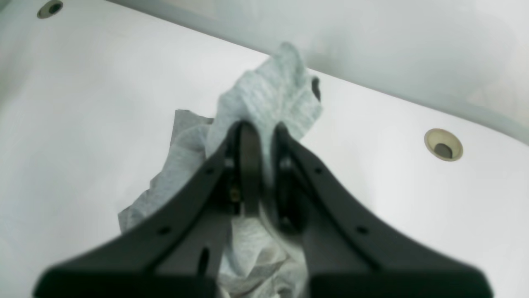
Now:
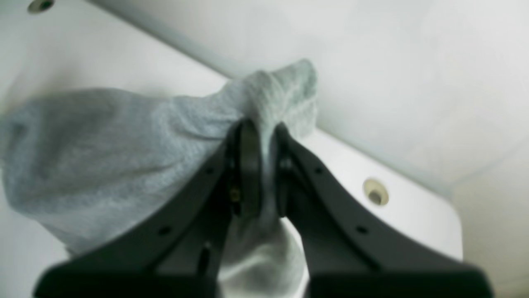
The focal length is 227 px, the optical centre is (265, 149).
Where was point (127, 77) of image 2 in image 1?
[139, 64]
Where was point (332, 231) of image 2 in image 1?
on the gripper
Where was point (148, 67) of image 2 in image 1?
[160, 50]
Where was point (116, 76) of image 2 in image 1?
[129, 65]
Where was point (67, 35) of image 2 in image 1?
[78, 34]
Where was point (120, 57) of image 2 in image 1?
[131, 45]
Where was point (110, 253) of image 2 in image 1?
on the gripper
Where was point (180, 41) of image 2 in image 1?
[188, 17]
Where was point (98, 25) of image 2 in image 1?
[105, 17]
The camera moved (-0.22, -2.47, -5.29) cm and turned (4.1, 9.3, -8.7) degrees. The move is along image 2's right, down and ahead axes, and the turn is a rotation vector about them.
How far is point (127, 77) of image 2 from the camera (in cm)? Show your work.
In image 1: (139, 64)
Lens distortion: small
Without the rotation = (139, 64) rotated by (-4.1, -9.3, 8.7) degrees = (105, 52)
Disparity in y = 52 - 77 = -25 px
Pixels from centre = 52 - 149 = -97 px
Depth = (focal length · move down - pixels from centre · move ahead) / disparity = (227 · (-2.47) - (-97) · (-5.29)) / (-25) = (-560.69 - 513.13) / (-25) = -1073.82 / (-25) = 43.0 cm
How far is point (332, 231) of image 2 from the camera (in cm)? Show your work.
In image 1: it moves with the camera, so can't triangulate
Depth ≈ 6.3 cm
